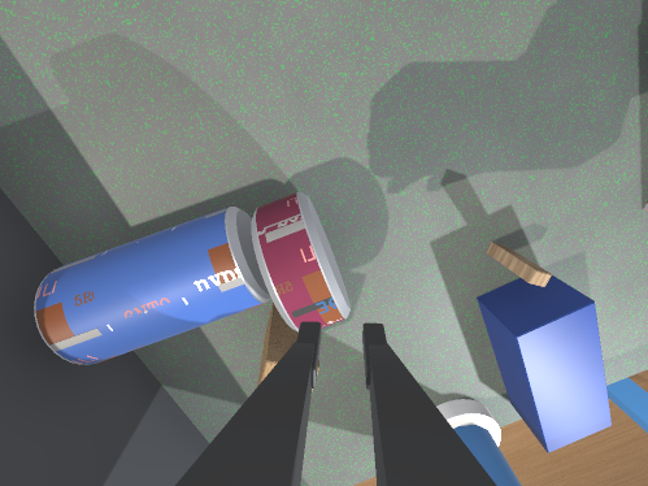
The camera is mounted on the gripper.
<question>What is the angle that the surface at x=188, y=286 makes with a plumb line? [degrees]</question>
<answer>80°</answer>
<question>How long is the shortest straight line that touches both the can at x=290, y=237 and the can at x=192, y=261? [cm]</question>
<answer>0.9 cm</answer>
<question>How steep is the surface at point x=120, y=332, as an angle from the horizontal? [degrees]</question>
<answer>11°</answer>
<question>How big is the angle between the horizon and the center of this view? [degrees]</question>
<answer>68°</answer>
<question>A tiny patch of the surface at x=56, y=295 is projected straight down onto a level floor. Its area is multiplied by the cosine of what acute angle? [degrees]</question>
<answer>46°</answer>
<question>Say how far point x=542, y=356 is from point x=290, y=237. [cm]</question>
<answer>21.7 cm</answer>
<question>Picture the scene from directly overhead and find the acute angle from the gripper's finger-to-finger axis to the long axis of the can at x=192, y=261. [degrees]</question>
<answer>19°</answer>
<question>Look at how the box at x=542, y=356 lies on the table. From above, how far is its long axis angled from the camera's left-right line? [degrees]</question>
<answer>65°</answer>
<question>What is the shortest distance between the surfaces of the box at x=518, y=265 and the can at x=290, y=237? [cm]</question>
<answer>12.5 cm</answer>
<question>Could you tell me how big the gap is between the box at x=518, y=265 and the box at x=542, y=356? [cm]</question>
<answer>3.0 cm</answer>
